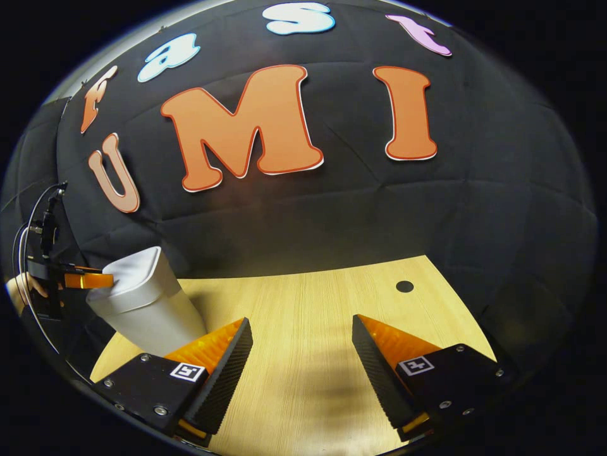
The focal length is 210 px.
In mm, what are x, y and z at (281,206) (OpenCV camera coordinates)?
(-60, -67, 546)

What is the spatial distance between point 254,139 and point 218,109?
0.135m

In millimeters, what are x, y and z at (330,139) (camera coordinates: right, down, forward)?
(66, -240, 445)

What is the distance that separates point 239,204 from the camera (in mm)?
540

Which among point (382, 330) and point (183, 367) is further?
point (382, 330)

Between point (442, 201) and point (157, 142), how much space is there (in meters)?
0.872

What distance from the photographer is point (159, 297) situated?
12.61 inches

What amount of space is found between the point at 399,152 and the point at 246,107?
400 millimetres

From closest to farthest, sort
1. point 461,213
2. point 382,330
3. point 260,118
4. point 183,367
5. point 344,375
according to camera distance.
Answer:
point 183,367 < point 382,330 < point 344,375 < point 260,118 < point 461,213

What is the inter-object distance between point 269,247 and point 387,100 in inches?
22.98

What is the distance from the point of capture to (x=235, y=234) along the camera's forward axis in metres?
0.595

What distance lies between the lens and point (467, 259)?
0.650 meters

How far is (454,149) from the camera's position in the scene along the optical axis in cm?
43.1

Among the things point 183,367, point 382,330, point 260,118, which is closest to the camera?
point 183,367

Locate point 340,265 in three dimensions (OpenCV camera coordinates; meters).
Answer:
(0.125, 0.142, 0.668)

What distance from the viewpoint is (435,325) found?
0.373 metres

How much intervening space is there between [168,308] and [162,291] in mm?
48

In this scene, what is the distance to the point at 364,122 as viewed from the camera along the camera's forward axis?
16.45 inches

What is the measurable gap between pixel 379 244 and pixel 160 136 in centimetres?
75.4

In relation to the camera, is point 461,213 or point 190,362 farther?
point 461,213

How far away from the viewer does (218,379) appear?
64 millimetres

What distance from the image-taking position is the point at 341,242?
2.017 ft

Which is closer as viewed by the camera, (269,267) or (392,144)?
(392,144)
